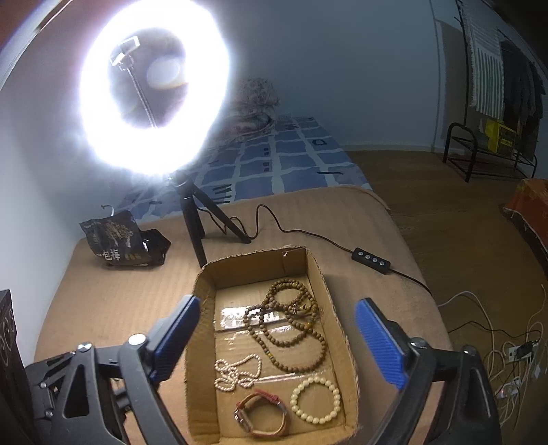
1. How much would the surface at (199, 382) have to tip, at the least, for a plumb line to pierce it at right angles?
78°
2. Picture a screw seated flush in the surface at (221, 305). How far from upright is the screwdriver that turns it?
2°
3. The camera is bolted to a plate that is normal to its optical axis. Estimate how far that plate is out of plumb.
38°
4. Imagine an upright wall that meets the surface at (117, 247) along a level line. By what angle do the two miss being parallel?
18°
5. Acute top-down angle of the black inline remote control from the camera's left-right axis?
41°
